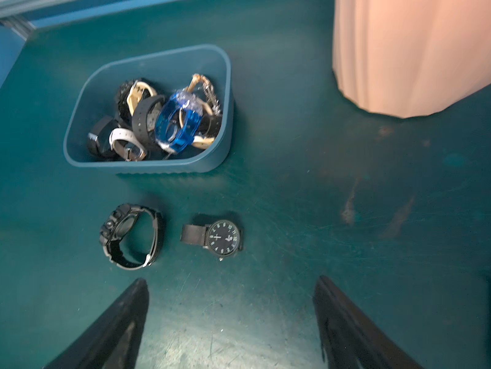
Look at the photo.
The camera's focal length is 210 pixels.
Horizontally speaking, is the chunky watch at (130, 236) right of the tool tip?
no

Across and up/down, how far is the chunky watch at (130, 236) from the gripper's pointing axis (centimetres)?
left by 14 cm, down by 11 cm

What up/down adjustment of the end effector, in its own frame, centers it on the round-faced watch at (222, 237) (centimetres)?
down by 8 cm

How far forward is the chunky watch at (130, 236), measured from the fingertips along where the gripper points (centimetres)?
16 cm

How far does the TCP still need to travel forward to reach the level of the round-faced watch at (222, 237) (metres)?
0.13 m

